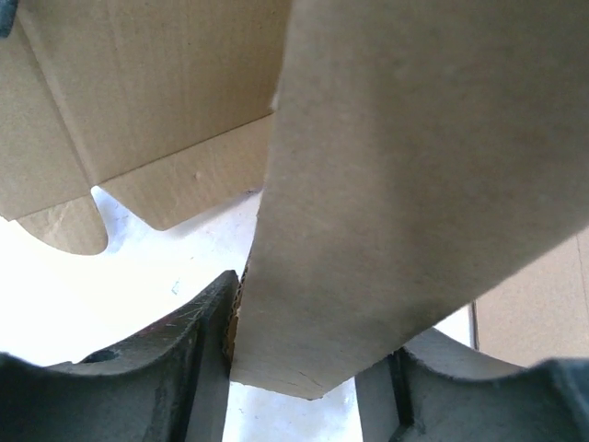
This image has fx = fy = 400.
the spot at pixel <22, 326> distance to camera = 16.1 cm
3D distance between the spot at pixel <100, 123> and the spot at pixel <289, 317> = 8.8 cm
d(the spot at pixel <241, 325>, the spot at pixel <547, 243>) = 6.9 cm
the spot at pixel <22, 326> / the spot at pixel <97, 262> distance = 3.7 cm
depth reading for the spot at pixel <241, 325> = 9.7 cm
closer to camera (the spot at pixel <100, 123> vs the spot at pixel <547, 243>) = the spot at pixel <547, 243>
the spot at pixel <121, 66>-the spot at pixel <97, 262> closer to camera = the spot at pixel <121, 66>
